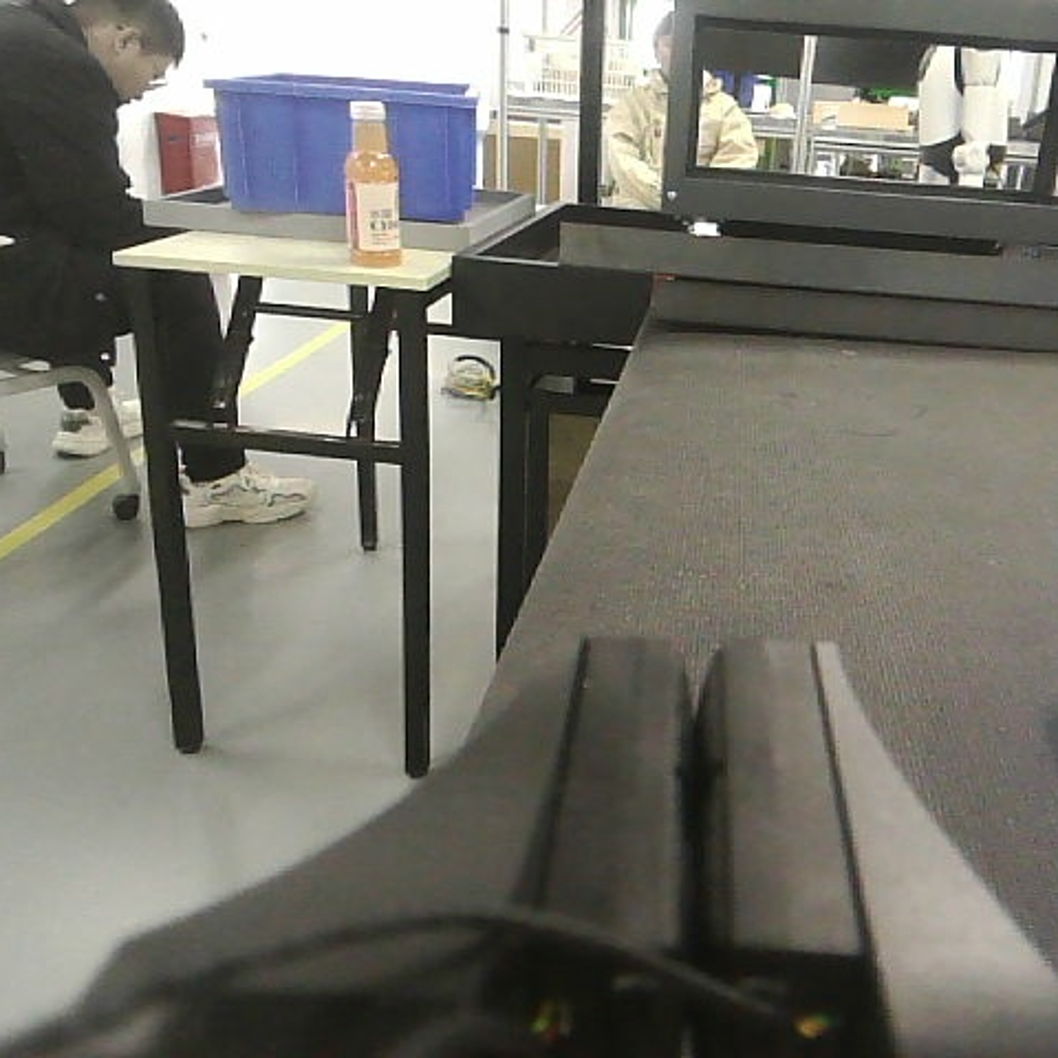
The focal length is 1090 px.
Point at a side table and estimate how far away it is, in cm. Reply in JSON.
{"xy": [283, 252], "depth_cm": 131.4}
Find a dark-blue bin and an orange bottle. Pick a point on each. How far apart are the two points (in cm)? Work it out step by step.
Dark-blue bin: at (338, 137), depth ≈ 134.6 cm
Orange bottle: at (373, 181), depth ≈ 124.2 cm
Difference in the image plane ≈ 10.8 cm
Depth difference = 134.6 − 124.2 = 10.4 cm
Distance = √(difference in the image plane² + depth difference²) = √(10.8² + 10.4²) = 15.0 cm
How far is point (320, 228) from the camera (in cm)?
135.9
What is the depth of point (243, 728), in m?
1.84
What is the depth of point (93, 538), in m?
2.51
